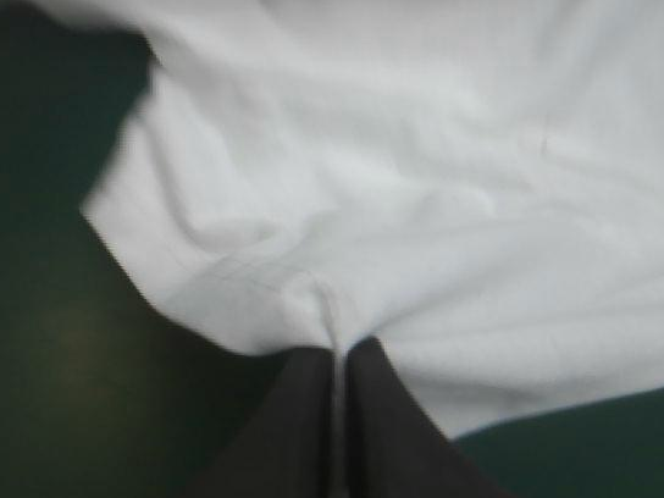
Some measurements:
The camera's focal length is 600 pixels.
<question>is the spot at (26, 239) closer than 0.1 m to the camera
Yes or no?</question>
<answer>No.</answer>
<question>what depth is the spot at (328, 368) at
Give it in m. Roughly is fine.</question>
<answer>Approx. 0.10 m.</answer>
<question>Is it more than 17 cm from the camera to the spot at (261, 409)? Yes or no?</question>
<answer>No.</answer>
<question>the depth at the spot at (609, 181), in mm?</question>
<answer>Approx. 199 mm.</answer>
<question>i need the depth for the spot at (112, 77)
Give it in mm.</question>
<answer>Approx. 198 mm.</answer>
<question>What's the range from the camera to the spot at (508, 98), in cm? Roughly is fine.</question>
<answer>Approx. 20 cm.</answer>
